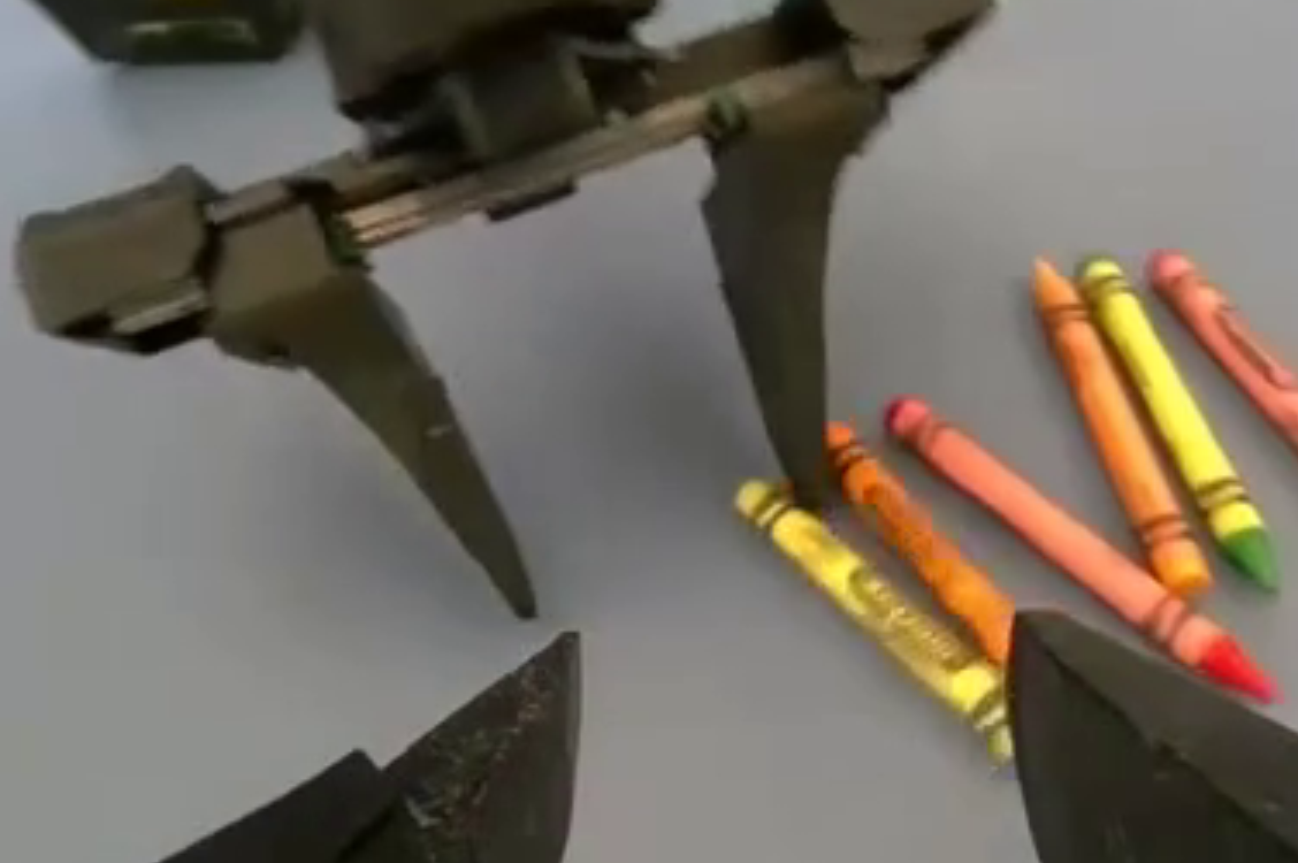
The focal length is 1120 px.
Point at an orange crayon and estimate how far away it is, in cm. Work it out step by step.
Location: (1189, 636)
Endpoints: (892, 411), (1271, 699)
Apparent size = √((1271 − 892)² + (699 − 411)²) = 476 px
True size ≈ 8.8 cm
Distance = focal length × true size / apparent size = 1120 × 8.8 / 476 = 20.7 cm
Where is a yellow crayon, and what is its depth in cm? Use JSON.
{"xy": [951, 671], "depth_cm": 19.9}
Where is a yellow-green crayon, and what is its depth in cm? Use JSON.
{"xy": [1120, 312], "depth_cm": 24.2}
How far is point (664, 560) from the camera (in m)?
0.232
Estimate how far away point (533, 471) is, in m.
0.254
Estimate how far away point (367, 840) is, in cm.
6.4
